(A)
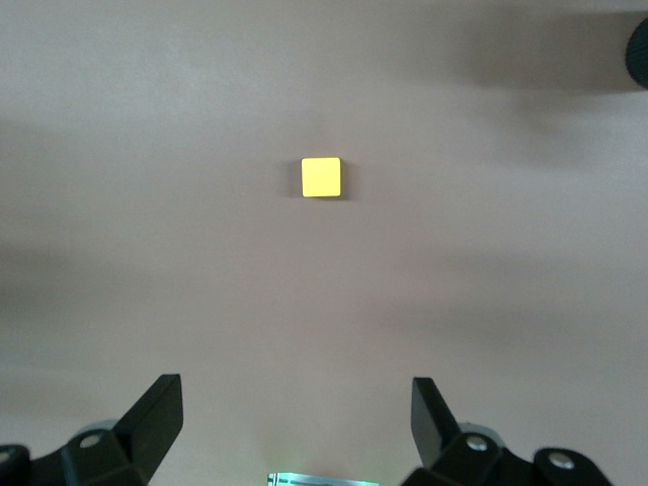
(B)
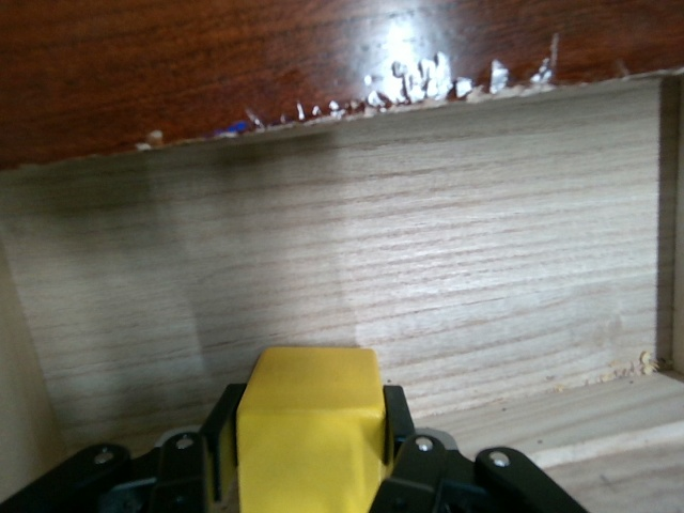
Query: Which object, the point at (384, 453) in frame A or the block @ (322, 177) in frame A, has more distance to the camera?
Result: the point at (384, 453) in frame A
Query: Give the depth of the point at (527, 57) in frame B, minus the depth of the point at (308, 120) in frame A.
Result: -0.452 m
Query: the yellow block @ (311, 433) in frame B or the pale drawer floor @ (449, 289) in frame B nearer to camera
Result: the yellow block
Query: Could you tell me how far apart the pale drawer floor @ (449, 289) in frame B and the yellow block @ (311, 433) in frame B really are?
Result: approx. 0.093 m
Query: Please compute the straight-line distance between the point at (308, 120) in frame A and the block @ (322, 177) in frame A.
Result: approx. 0.091 m
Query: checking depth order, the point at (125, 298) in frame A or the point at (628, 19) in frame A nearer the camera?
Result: the point at (628, 19) in frame A
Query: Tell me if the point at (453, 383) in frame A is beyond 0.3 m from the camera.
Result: yes
